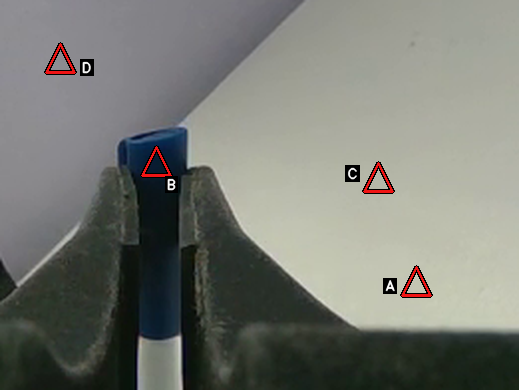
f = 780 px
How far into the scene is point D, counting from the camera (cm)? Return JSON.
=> {"result_cm": 79.6}
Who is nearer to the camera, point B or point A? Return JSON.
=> {"result": "point B"}
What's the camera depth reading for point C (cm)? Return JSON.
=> {"result_cm": 57.5}
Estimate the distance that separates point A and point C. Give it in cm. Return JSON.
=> {"result_cm": 11.1}
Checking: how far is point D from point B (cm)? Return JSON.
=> {"result_cm": 69.8}
